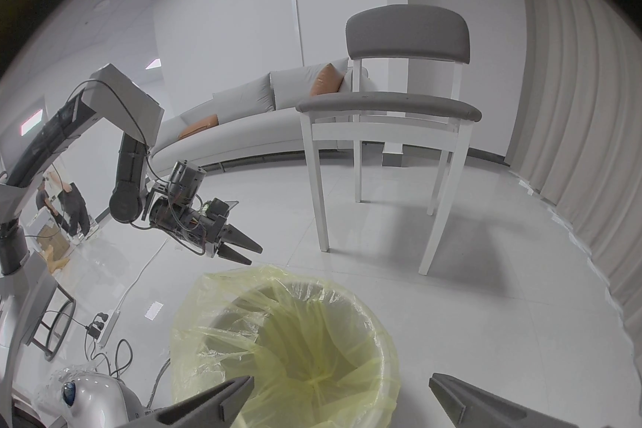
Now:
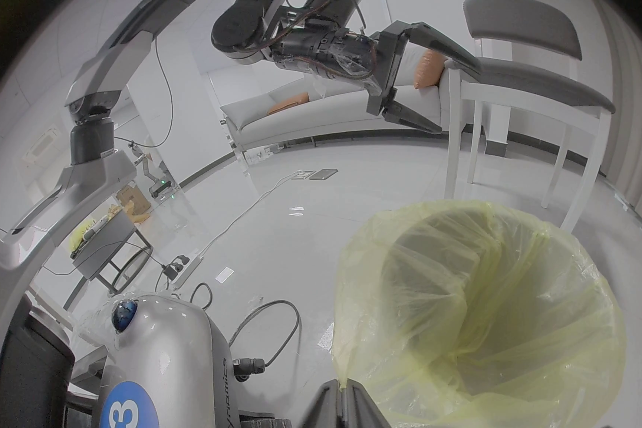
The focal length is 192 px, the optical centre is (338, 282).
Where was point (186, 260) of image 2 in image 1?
[105, 317]
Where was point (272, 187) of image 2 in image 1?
hidden
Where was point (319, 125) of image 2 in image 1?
[225, 151]
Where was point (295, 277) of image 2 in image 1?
hidden
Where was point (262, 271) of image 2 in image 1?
[169, 322]
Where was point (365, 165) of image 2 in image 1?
[265, 193]
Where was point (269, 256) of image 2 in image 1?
[174, 306]
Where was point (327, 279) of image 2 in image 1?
hidden
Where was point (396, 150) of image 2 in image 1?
[297, 171]
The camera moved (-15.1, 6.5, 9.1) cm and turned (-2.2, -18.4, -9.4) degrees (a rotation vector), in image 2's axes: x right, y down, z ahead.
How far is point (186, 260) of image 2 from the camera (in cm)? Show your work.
In image 1: (105, 317)
Lens distortion: too large to triangulate
Depth ≈ 66.1 cm
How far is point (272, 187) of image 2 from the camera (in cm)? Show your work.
In image 1: hidden, so can't triangulate
Depth ≈ 105.1 cm
